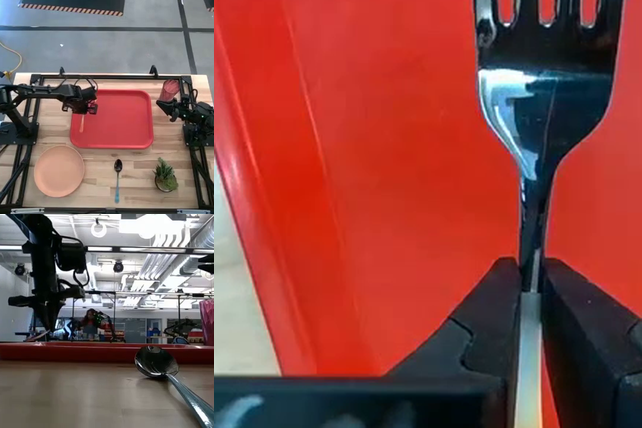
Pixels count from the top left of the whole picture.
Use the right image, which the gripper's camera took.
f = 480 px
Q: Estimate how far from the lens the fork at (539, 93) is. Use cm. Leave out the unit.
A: 9.1
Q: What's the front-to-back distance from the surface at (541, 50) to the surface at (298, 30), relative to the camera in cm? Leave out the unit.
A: 4.7
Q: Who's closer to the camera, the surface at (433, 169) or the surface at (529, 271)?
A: surface at (529, 271)
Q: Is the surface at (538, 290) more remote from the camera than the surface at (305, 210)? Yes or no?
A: no
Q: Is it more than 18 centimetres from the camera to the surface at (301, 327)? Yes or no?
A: no
